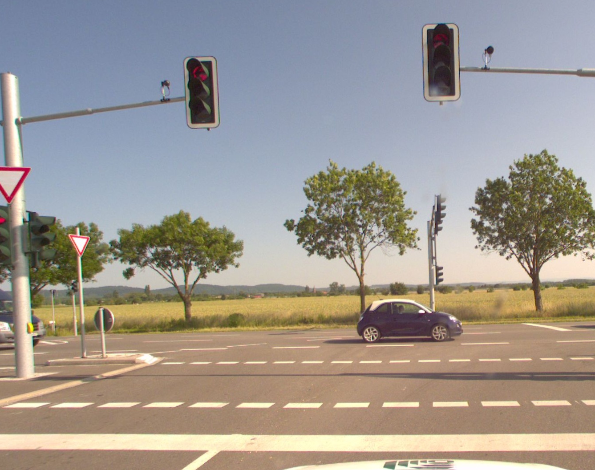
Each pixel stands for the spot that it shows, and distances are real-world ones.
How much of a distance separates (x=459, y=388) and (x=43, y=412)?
5918mm

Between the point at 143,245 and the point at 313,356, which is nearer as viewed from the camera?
the point at 313,356

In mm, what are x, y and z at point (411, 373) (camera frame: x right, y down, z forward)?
(2154, 2599, 7842)

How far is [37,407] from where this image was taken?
7.07 m

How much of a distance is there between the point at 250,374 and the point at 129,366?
3.67 metres

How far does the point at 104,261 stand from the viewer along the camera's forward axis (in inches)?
1768

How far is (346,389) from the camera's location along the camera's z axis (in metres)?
6.94

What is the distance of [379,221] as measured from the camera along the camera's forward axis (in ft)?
121

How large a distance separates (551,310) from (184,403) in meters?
31.6

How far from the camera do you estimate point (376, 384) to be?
7096 mm

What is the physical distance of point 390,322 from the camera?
14011 millimetres

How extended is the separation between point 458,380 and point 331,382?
226 cm

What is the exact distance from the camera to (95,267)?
41.5 metres

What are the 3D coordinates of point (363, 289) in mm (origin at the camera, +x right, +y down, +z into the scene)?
(5277, 4180, 34000)

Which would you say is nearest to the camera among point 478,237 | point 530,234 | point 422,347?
point 422,347

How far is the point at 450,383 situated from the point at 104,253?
43.6m

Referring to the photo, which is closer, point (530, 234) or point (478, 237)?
point (530, 234)

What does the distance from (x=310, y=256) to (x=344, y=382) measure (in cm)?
2960

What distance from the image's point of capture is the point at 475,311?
34010 mm

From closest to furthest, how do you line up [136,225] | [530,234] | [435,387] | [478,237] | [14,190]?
[435,387], [14,190], [530,234], [478,237], [136,225]

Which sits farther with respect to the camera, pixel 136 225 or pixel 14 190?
pixel 136 225

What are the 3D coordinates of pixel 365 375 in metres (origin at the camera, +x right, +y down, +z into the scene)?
(1.28, 2.64, 7.99)

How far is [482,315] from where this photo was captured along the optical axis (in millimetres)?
31161
